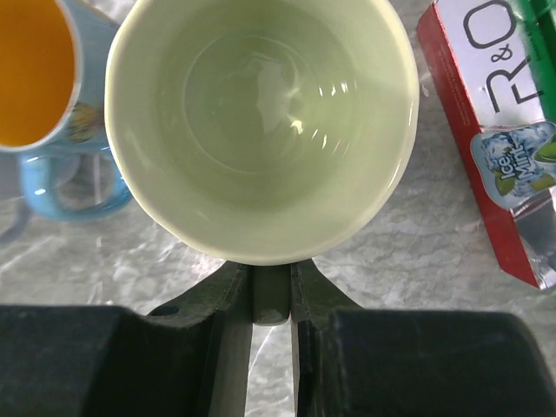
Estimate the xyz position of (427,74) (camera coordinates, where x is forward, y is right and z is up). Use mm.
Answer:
(237, 100, 92)

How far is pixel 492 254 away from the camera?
9.69 inches

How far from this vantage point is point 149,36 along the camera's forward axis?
0.325 feet

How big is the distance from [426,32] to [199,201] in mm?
191

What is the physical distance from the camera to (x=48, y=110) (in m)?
0.196

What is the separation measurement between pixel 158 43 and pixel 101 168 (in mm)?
216

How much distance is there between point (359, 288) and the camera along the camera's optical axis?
0.266 metres

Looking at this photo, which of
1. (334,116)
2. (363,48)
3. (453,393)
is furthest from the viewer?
(334,116)

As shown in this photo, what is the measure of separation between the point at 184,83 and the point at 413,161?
17.6 cm

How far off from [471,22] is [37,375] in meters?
0.241

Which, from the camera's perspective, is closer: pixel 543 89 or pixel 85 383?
pixel 85 383

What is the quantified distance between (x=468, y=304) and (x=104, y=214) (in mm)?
269

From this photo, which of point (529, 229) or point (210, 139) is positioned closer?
point (210, 139)

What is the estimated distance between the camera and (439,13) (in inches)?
7.68

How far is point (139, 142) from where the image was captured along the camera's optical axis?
0.349 ft

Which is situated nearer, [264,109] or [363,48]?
[363,48]

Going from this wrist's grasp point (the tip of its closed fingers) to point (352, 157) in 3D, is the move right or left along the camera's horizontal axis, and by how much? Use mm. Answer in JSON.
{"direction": "right", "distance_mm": 29}

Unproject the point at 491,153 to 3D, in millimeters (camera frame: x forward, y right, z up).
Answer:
(203, 124, 32)

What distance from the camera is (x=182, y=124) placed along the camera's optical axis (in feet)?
0.438

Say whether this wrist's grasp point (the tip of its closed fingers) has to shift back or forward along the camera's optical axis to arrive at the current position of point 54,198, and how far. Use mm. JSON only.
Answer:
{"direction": "forward", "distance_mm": 38}

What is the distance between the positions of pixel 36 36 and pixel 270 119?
14.9 centimetres

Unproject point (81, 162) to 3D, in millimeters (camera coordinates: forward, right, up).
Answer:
(289, -174, 38)

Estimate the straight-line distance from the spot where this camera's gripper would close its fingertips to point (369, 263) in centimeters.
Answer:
13.5

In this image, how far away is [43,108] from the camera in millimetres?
198

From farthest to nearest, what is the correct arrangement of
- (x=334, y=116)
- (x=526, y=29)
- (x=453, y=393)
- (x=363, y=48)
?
(x=526, y=29) → (x=334, y=116) → (x=363, y=48) → (x=453, y=393)

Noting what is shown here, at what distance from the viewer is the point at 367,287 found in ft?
0.867

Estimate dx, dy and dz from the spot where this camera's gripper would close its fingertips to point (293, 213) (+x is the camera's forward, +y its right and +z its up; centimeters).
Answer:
(-2.9, 0.8, 1.6)
